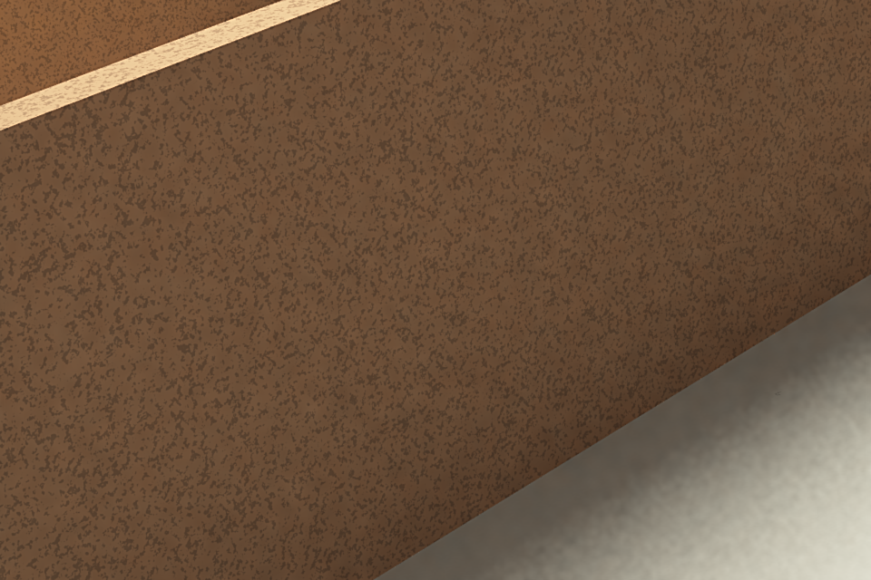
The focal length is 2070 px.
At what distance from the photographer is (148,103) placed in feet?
1.21

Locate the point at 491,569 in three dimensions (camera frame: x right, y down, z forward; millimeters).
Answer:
(12, 58, 428)

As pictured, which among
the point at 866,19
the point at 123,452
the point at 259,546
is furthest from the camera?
the point at 866,19

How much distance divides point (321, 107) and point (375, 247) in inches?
1.29

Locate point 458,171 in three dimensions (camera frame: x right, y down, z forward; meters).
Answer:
(0.005, -0.024, 0.426)

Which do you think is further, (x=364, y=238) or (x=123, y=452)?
(x=364, y=238)

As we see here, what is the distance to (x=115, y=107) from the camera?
0.36 m

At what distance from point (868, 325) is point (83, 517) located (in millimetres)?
217

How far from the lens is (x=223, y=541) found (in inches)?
15.80

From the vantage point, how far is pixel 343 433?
0.42 metres

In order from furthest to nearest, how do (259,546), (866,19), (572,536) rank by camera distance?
(866,19) > (572,536) > (259,546)

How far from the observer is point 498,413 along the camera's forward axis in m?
0.45

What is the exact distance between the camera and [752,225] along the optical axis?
1.633ft

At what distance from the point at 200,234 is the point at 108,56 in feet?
1.10

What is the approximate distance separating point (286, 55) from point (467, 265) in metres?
0.07

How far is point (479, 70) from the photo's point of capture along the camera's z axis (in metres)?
0.42

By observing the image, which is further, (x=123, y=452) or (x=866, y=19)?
(x=866, y=19)

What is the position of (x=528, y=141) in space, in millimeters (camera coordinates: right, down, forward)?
(20, -31, 439)

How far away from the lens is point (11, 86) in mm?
682

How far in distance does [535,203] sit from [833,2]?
4.27 inches

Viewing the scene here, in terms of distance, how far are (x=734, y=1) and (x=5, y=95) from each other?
293mm

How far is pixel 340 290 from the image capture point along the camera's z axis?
410 mm
